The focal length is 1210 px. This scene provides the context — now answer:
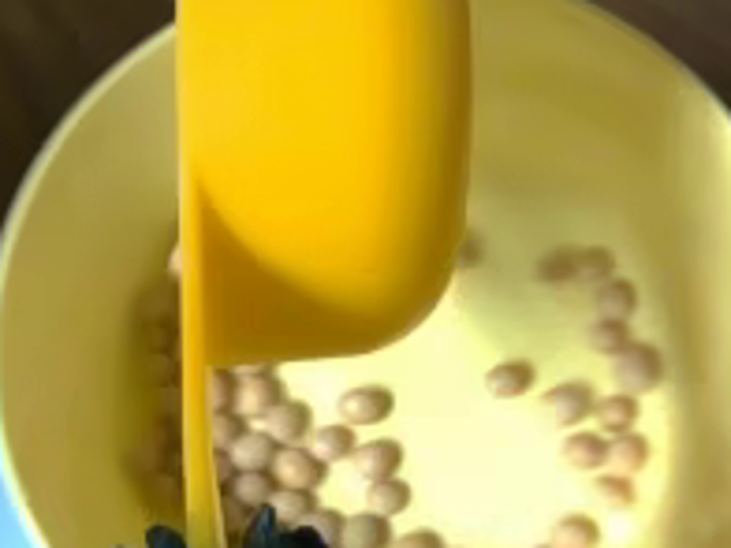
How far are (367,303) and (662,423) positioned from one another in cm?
10.8

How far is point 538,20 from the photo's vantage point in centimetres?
19.6

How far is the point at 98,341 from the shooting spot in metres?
0.20

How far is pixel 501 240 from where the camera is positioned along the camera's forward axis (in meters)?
0.22

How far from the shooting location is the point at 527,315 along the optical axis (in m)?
0.22

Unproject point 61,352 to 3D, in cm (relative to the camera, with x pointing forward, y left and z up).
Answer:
(19.6, 5.0, -1.3)

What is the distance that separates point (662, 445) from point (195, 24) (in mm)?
130

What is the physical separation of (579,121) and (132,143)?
0.07 m

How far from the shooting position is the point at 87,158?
7.82 inches

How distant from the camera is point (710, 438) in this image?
195 millimetres

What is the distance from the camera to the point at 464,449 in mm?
212

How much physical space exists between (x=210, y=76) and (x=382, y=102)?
16mm

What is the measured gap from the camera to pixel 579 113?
20.4cm

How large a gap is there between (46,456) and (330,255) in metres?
0.09

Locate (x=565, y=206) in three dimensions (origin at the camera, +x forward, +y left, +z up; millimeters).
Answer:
(217, -34, 12)

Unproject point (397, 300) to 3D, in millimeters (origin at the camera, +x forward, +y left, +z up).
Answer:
(118, -3, -2)

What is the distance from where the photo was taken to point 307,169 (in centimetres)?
11.1
